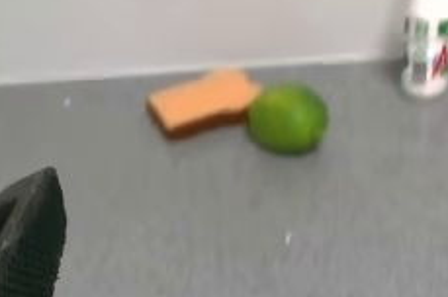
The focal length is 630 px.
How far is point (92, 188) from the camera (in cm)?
61.4
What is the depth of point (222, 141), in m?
0.659
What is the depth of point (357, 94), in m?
0.706
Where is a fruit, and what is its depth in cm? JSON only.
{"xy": [288, 114], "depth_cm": 59.6}
